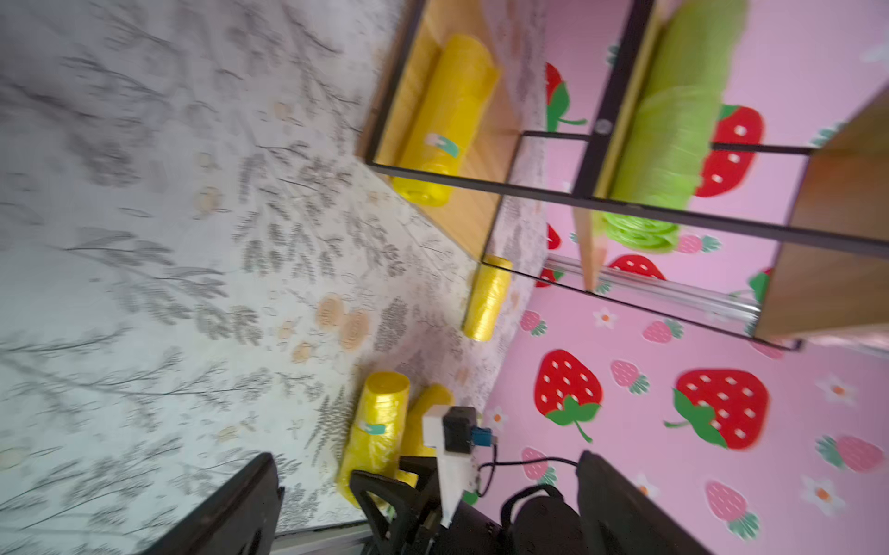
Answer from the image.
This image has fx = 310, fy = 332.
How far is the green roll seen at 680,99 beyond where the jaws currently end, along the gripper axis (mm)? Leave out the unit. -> 159
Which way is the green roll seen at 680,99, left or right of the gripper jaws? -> right
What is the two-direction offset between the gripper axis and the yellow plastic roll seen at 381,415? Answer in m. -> 0.050 left and 0.150 down
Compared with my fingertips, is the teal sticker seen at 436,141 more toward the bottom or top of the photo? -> top
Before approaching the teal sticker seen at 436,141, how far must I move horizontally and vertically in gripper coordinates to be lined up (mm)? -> 2 right and 74 up
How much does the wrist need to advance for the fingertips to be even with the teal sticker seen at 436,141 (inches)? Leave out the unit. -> 8.1
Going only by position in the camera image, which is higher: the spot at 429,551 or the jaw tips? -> the jaw tips
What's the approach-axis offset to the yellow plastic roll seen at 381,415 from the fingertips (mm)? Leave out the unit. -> 153
